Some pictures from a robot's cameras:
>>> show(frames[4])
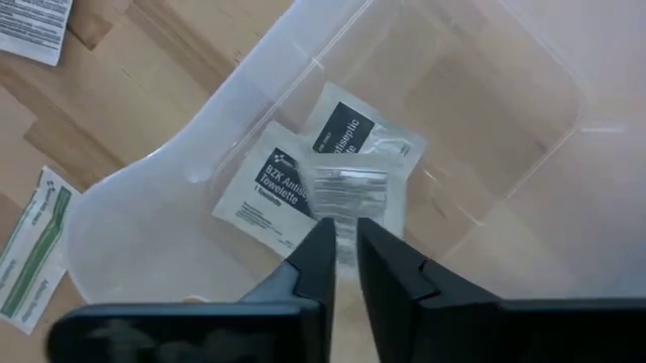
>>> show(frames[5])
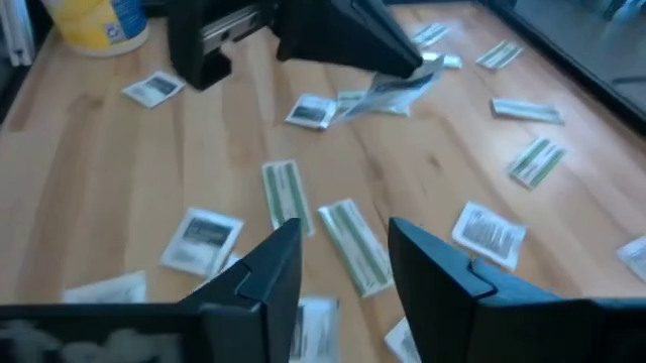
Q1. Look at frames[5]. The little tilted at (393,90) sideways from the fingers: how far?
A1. Just about 3.1cm right.

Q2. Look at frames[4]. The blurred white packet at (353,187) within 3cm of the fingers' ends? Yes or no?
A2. No.

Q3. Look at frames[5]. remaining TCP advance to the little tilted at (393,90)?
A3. Looks like 9.9cm.

